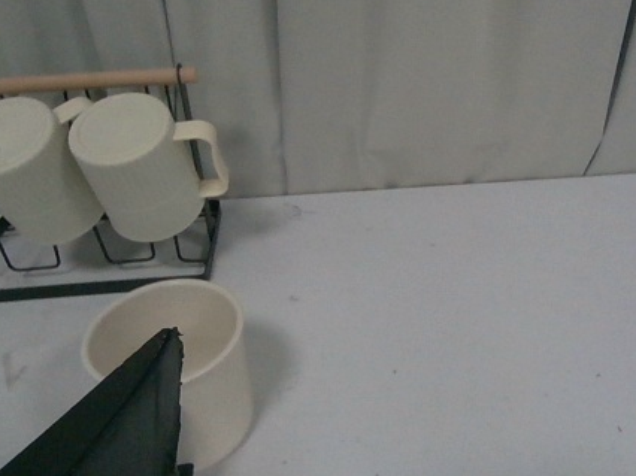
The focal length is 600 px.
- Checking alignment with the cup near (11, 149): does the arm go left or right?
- Left
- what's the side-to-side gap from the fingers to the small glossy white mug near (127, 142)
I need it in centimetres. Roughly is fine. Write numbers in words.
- Left: seventeen centimetres
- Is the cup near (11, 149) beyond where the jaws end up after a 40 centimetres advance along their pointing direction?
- No
